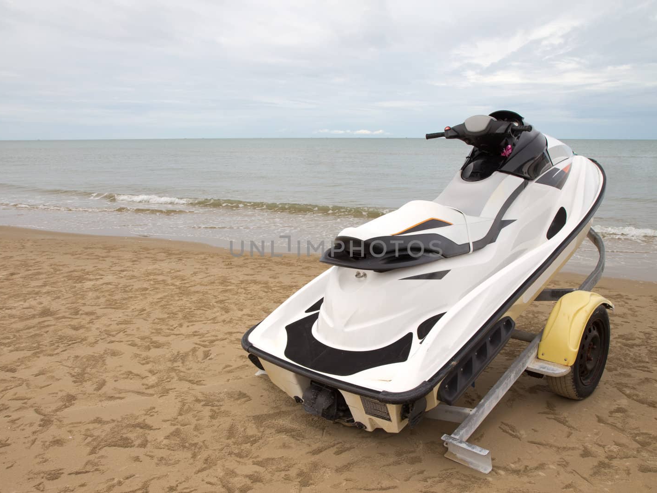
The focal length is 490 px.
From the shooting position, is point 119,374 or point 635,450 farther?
point 119,374

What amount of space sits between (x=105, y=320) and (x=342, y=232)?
3274 mm

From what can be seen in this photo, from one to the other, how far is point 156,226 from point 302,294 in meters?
9.67

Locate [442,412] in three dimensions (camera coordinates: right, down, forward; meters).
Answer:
(0.69, 1.01, 2.98)

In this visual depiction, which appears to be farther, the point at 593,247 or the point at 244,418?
the point at 593,247

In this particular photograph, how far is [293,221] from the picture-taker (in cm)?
1312

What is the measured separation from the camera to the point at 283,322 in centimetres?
330

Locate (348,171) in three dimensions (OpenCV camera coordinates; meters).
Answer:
(1.25, -4.62, 30.17)

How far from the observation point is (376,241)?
2872 mm

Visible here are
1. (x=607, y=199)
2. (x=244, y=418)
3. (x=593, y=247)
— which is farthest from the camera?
(x=607, y=199)

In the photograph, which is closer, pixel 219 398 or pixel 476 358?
pixel 476 358

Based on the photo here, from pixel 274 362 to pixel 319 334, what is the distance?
332mm

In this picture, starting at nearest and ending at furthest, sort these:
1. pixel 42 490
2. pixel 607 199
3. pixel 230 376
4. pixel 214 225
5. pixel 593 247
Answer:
1. pixel 42 490
2. pixel 230 376
3. pixel 593 247
4. pixel 214 225
5. pixel 607 199

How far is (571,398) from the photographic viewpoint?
3.27 meters

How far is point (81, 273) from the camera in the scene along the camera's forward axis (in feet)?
23.0

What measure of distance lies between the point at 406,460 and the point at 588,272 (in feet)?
18.8

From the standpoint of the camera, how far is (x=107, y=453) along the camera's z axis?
2920mm

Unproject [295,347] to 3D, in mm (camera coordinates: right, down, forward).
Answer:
(-202, 611, 2971)

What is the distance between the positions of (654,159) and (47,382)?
4529 centimetres

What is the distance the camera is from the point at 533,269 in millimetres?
3156

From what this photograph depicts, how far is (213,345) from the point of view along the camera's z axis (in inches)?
176

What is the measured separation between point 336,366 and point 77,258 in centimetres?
673

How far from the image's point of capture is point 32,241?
9.66 meters
